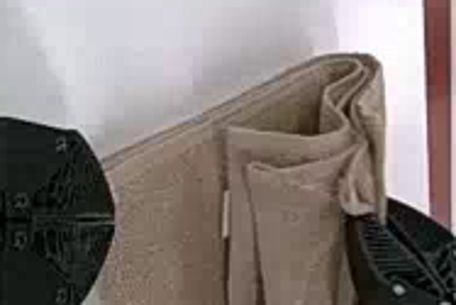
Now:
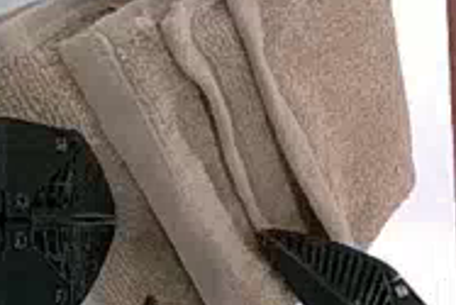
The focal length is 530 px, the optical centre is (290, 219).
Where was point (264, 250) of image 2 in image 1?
moved
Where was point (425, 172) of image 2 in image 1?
hidden
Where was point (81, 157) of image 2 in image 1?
on the gripper
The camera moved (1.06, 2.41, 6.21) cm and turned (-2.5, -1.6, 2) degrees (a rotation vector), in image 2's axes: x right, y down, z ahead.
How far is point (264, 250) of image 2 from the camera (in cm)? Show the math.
Same point in image 1: it moved, so can't triangulate
Depth ≈ 23.4 cm
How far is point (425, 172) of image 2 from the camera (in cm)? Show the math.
Same point in image 1: hidden, so can't triangulate
Depth ≈ 50.0 cm
